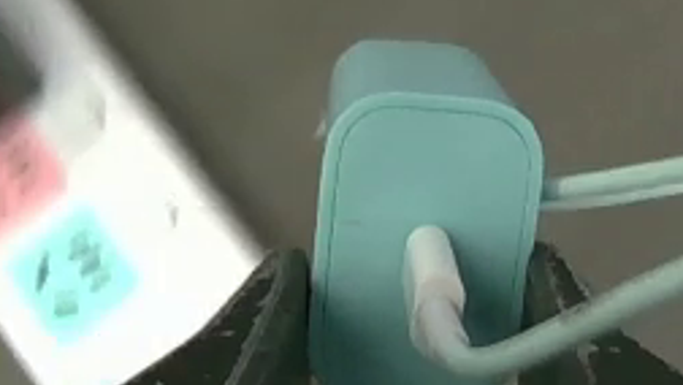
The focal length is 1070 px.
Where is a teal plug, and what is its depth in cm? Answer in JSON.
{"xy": [432, 145], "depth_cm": 13.1}
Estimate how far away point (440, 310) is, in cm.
12.3
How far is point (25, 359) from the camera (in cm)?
34.7
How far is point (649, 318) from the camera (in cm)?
37.8
